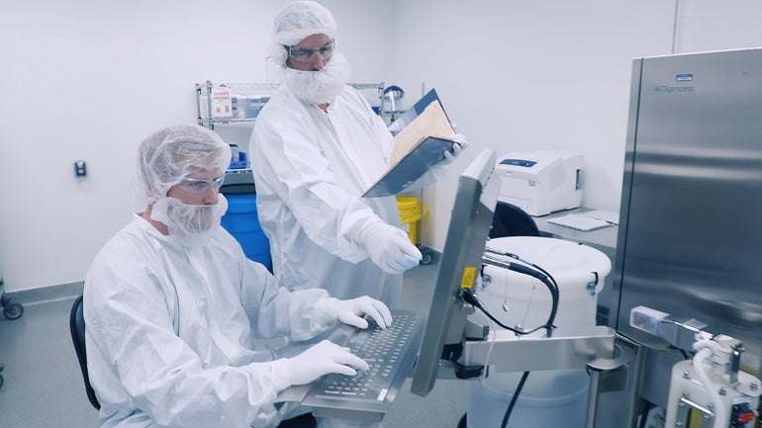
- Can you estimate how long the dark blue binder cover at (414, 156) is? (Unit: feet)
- 1.0 ft.
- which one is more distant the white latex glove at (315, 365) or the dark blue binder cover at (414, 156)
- The dark blue binder cover.
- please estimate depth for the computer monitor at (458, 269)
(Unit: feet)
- 3.4 ft.
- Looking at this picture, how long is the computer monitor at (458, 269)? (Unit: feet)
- 1.3 ft.
